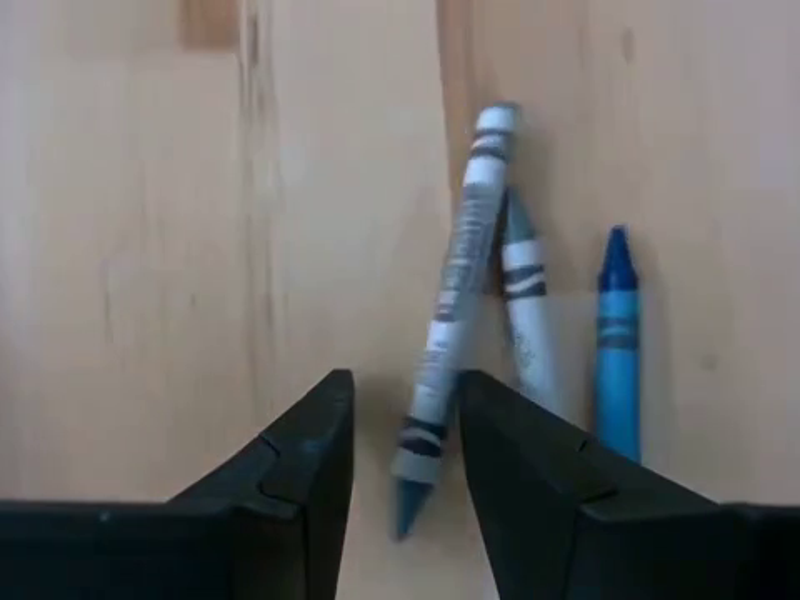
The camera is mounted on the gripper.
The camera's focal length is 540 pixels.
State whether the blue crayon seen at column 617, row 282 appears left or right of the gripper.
right
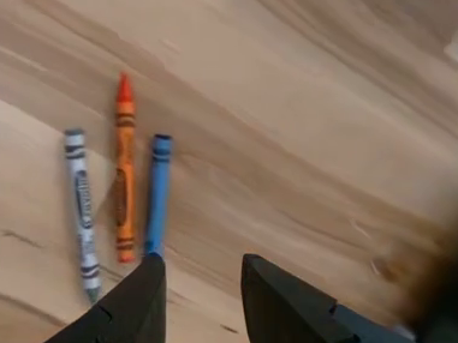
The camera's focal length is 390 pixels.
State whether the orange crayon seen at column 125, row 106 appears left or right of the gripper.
left
